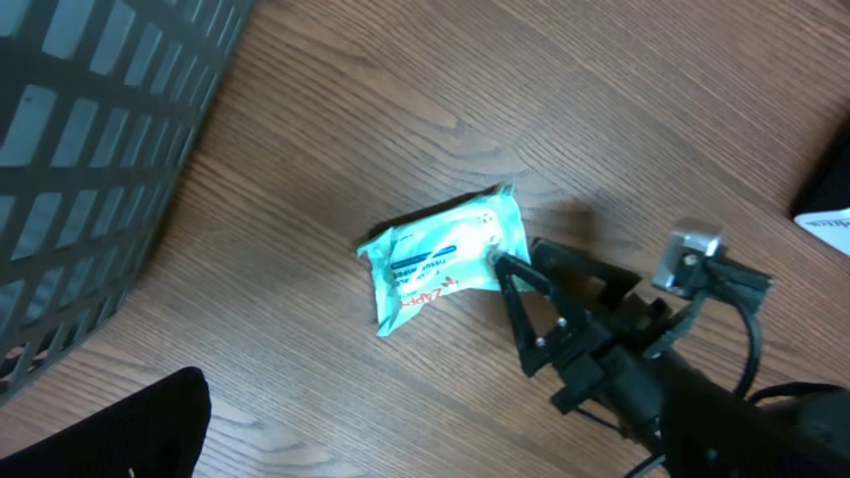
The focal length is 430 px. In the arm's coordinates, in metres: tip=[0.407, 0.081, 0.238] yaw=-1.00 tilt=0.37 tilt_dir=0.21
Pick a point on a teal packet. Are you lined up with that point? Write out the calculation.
Teal packet: at (429, 254)
Spot straight below the gripper: (383, 249)
Offset right in the picture ≈ 0.033 m
Offset up in the picture ≈ -0.002 m
Picture right, in the arm's axes = (cos(yaw), sin(yaw)) = (cos(-1.00), sin(-1.00)) = (0.540, -0.841)
Picture up, in the arm's axes = (-sin(yaw), cos(yaw)) = (0.841, 0.540)
Move = offset right · picture right + offset up · picture up = 0.033 · (0.540, -0.841) + (-0.002) · (0.841, 0.540) = (0.016, -0.029) m
New position = tip + move = (0.407, 0.081) + (0.016, -0.029) = (0.423, 0.052) m
Length of the move = √(0.016² + (-0.029)²) = 0.033 m
Lined up (within 0.02 m)? 0.033 ≥ 0.02, so no
